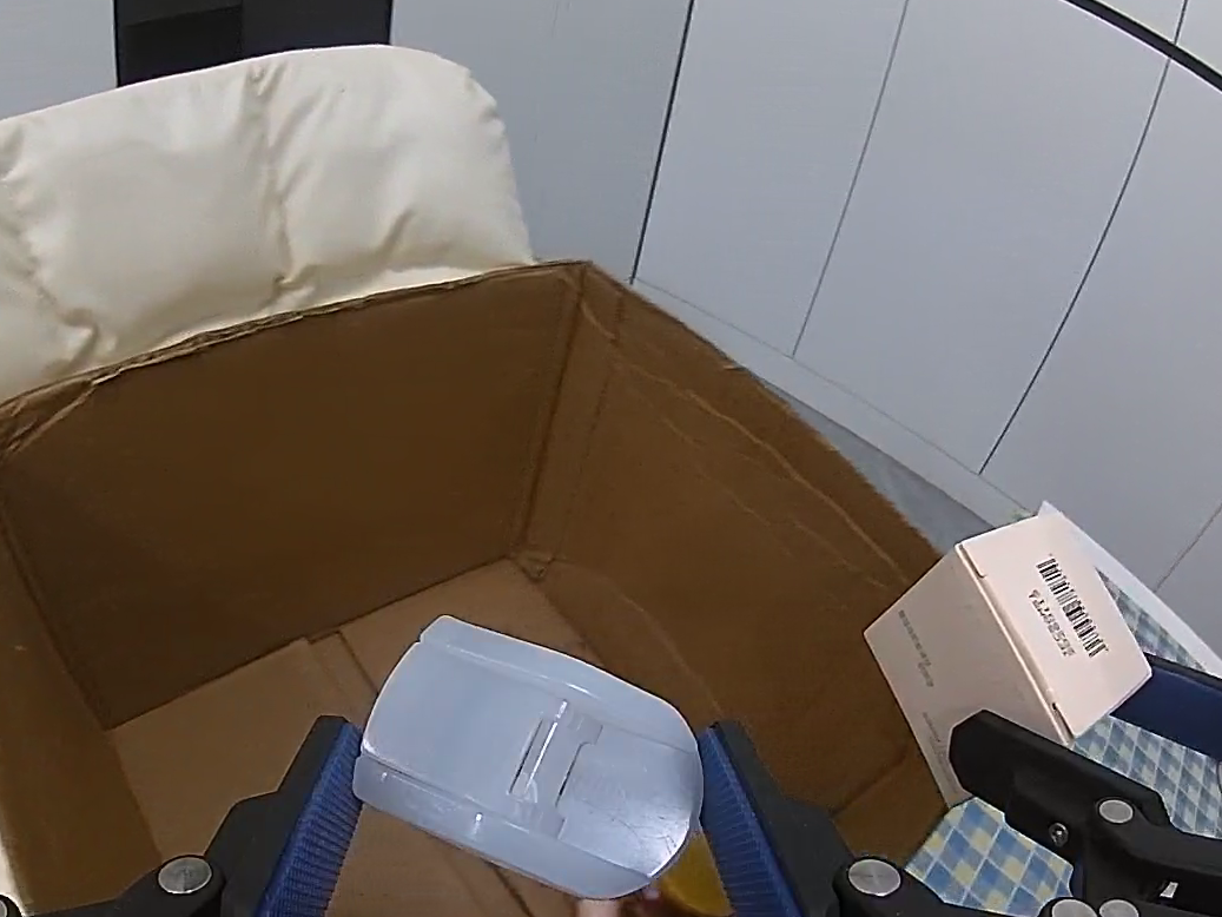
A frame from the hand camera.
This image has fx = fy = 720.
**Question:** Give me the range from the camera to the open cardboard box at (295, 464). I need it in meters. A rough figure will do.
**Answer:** 0.31 m

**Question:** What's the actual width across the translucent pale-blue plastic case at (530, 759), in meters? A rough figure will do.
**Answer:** 0.04 m

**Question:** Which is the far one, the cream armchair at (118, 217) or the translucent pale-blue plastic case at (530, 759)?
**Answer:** the cream armchair

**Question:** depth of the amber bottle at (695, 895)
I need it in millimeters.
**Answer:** 298 mm

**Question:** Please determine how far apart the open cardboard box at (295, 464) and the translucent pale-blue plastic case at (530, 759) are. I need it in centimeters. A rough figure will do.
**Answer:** 24 cm

